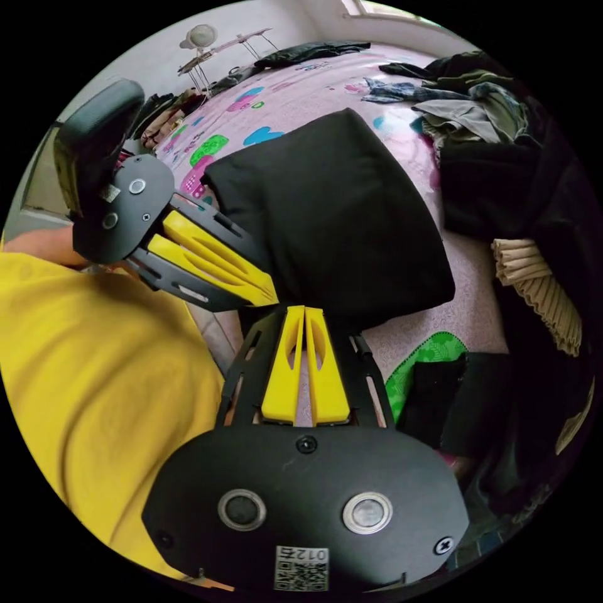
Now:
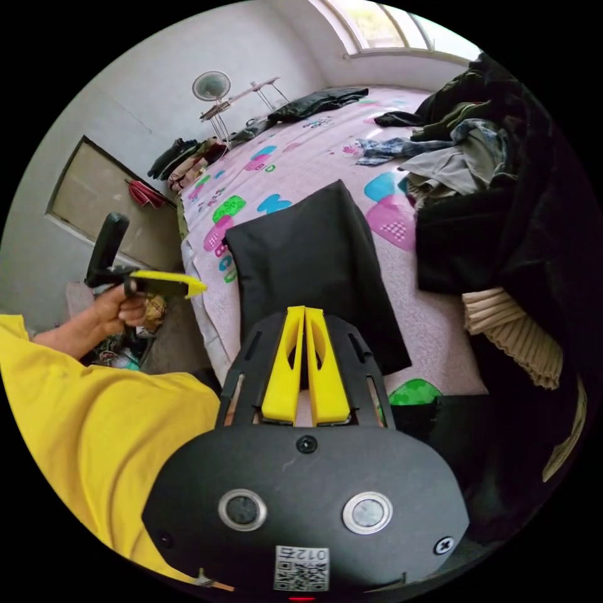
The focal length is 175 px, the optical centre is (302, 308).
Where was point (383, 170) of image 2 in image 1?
[393, 108]
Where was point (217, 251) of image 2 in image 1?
[195, 194]
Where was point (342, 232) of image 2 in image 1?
[356, 155]
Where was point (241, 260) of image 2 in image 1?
[226, 194]
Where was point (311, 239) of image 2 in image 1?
[315, 162]
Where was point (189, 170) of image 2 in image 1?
[164, 124]
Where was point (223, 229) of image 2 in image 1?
[203, 168]
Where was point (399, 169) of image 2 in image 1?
[413, 109]
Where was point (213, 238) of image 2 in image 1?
[190, 181]
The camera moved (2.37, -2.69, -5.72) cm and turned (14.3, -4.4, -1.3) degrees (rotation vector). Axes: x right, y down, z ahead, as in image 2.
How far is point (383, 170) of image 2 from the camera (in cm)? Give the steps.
Match in image 1: (393, 108)
Lens distortion: too large to triangulate
Depth: about 33.8 cm
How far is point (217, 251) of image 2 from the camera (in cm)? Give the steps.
Match in image 1: (195, 194)
Lens distortion: too large to triangulate
Depth: about 45.6 cm
